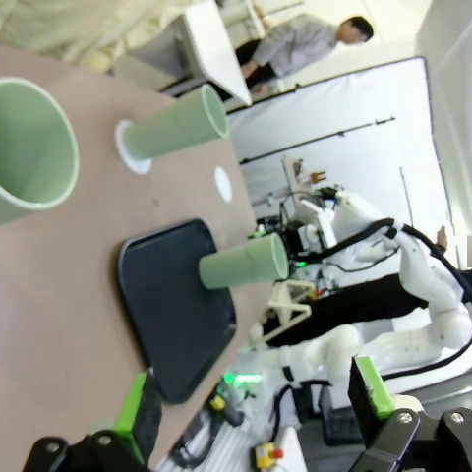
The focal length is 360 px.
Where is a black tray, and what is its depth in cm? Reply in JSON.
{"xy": [183, 322], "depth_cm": 60.5}
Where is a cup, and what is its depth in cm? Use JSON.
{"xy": [4, 166], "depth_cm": 23.5}
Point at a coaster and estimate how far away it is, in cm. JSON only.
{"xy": [140, 166], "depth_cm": 59.4}
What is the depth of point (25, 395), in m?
0.291
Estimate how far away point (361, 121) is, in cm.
255.7
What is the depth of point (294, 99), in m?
2.610
